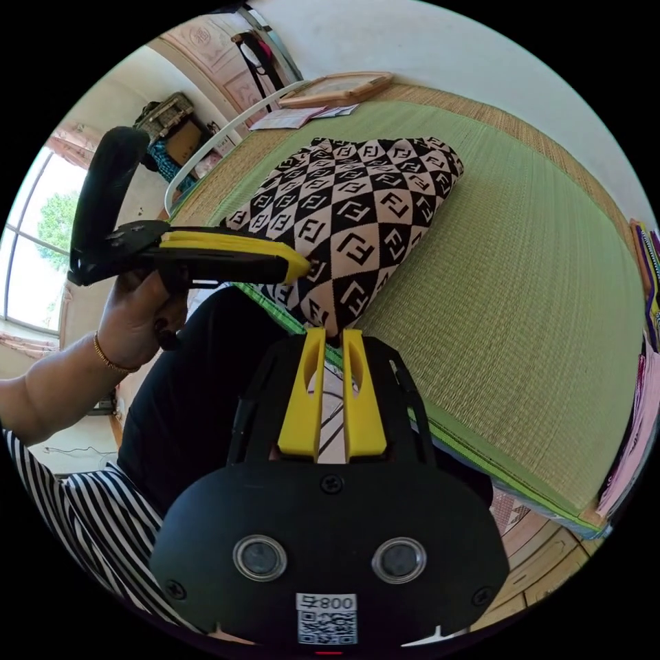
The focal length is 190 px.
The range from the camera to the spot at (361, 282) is 19.3 centimeters.
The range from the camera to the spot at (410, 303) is 23.8 centimeters.
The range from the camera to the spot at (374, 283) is 20.0 centimeters.
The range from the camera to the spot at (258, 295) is 29.6 centimeters.
